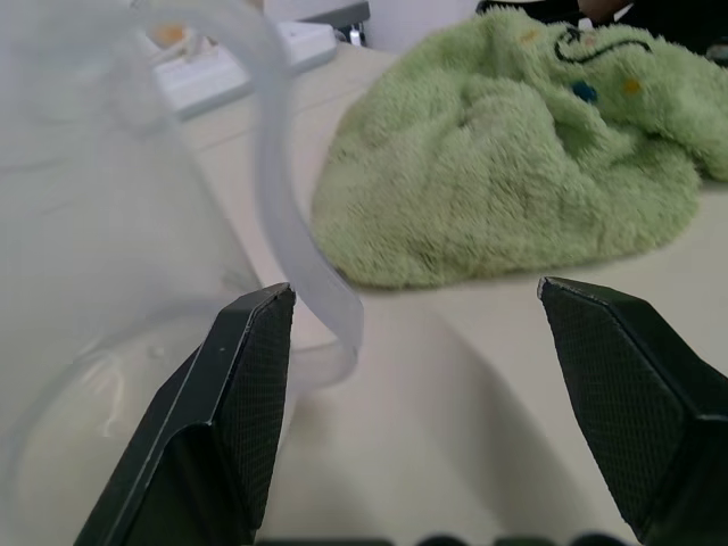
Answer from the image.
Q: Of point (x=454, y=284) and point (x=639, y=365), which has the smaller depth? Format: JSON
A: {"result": "point (x=639, y=365)"}
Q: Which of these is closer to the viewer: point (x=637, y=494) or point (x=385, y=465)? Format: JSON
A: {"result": "point (x=637, y=494)"}
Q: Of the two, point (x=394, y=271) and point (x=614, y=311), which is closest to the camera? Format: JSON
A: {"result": "point (x=614, y=311)"}
